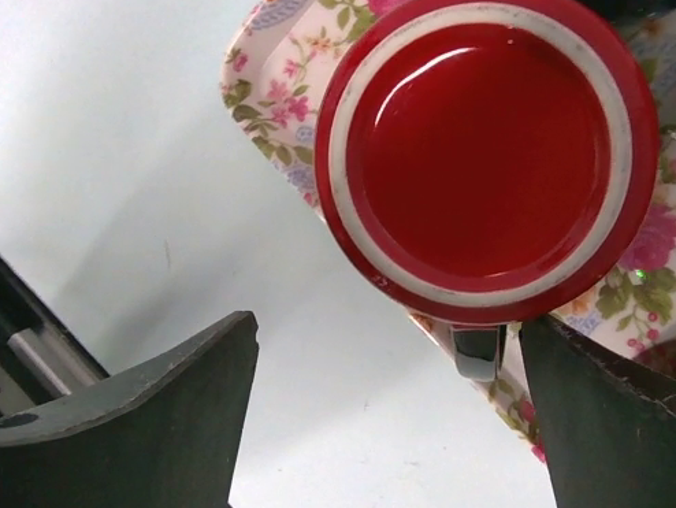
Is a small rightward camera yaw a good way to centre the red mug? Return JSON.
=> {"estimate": "yes"}
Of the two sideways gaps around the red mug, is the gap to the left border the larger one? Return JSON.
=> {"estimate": "yes"}
